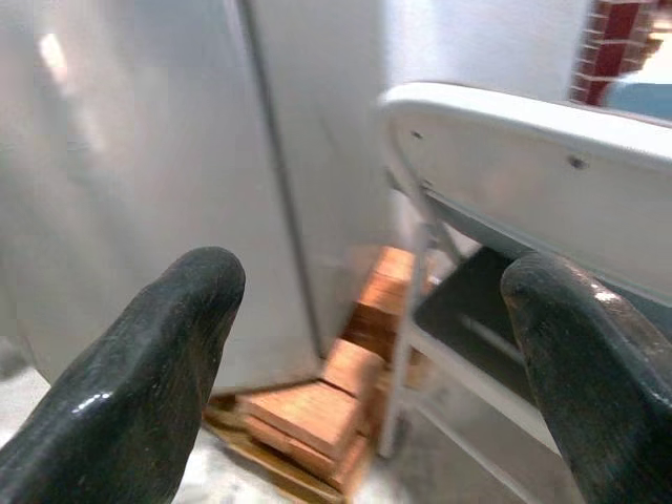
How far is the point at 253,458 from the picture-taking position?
84.4 cm

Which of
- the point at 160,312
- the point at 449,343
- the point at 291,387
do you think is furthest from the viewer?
the point at 291,387

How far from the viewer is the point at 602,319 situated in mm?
68

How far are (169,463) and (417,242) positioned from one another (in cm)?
55.6

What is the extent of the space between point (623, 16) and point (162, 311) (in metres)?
0.753

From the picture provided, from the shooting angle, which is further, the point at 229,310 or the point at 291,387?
the point at 291,387

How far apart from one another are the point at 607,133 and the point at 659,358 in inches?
10.34

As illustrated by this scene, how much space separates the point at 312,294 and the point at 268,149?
0.273m

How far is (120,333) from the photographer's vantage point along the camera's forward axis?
0.065m

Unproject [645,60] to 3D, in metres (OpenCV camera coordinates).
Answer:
(0.449, -0.268, 0.601)

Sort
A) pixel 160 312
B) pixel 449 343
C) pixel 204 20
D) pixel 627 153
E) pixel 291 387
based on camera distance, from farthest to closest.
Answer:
pixel 291 387 > pixel 449 343 > pixel 204 20 > pixel 627 153 > pixel 160 312

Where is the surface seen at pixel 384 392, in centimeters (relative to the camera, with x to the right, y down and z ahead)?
(10.6, 29.0, 84.9)

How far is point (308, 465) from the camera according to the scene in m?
0.787

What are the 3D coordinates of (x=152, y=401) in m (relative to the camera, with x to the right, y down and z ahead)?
(-0.026, 0.022, 0.062)

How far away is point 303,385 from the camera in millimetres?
788

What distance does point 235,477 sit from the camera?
867 millimetres

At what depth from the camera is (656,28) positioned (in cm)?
57.6

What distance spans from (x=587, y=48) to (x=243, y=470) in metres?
0.984

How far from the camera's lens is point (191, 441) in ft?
0.247

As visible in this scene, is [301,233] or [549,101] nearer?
[549,101]

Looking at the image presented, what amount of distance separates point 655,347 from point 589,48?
0.736m

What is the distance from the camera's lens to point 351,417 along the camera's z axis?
74.3cm

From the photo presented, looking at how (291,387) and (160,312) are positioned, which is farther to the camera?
(291,387)
